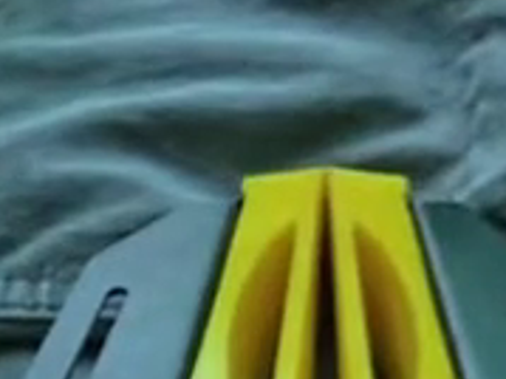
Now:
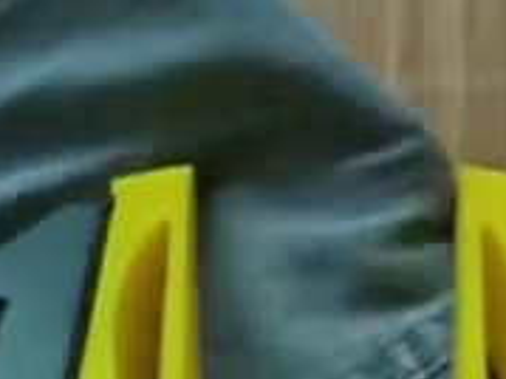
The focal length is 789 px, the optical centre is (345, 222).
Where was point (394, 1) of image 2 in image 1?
out of view
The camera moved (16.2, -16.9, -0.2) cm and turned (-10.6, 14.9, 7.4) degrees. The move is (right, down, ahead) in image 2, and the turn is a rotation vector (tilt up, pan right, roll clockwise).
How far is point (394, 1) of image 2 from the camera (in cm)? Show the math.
Match in image 1: out of view, so can't triangulate
Estimated depth ≈ 25.7 cm
